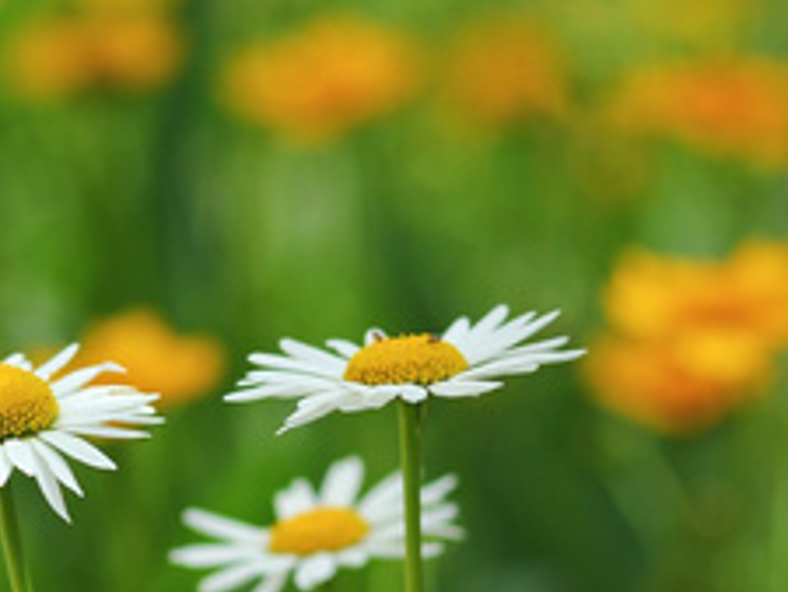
Measured from the camera, the white daisy flower at [401, 366] is 449 millimeters away.
The overall length of the white daisy flower at [401, 366] works out to 50 millimeters.
